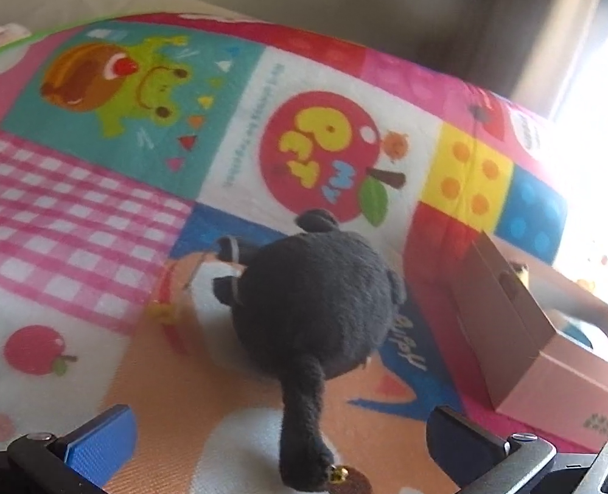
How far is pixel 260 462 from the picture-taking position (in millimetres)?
165

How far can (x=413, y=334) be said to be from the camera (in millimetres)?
318

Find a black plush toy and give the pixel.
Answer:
(314,305)

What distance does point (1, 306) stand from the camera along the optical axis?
0.175 metres

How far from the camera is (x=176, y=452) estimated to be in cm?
15.3

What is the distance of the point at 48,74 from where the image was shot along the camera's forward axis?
0.360 meters

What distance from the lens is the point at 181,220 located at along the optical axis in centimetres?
33.2

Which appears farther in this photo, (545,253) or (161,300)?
(545,253)

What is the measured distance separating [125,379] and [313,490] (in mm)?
90

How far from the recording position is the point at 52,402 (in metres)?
0.146

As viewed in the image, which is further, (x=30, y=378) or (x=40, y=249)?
(x=40, y=249)

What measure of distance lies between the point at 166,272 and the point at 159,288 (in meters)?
0.020

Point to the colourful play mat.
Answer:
(34, 237)

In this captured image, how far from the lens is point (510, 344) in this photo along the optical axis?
0.933ft

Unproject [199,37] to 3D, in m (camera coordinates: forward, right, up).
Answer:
(0.421, -0.102, 0.216)

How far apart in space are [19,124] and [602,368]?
492 millimetres

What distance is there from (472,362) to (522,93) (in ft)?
1.887

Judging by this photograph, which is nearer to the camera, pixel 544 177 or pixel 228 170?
pixel 228 170

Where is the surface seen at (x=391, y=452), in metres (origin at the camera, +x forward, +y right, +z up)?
(0.199, 0.043, -0.097)
